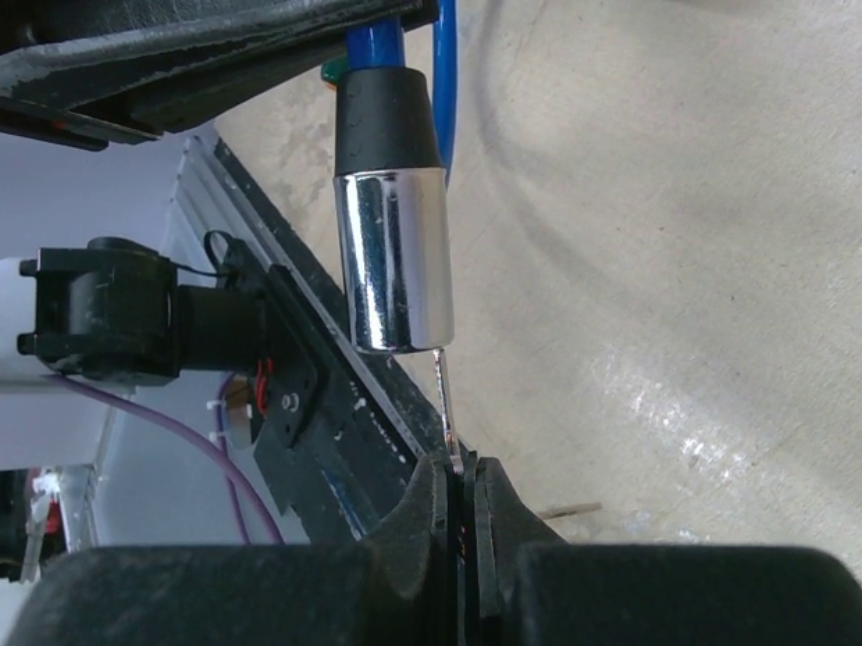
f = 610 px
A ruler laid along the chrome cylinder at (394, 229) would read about 0.038m.
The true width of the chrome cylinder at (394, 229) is 0.023m.
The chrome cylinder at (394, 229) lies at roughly 0.126m from the camera.
